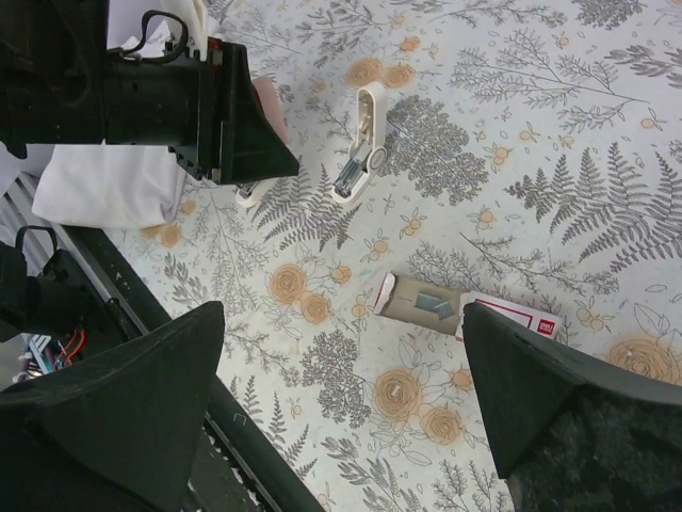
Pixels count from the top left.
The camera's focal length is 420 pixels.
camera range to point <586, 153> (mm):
332
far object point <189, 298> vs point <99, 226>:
point <99, 226>
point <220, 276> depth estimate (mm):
440
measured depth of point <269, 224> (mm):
434
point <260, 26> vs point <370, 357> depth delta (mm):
178
